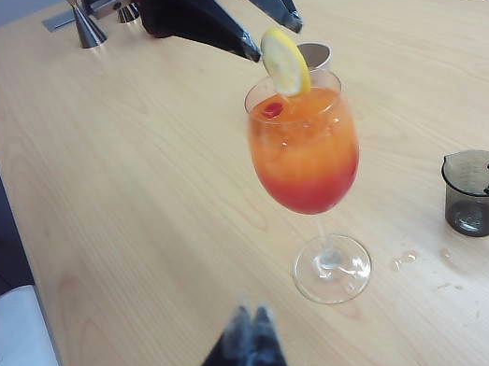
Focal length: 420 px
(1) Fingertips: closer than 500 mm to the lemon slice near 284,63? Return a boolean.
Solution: true
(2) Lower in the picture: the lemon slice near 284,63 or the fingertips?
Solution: the fingertips
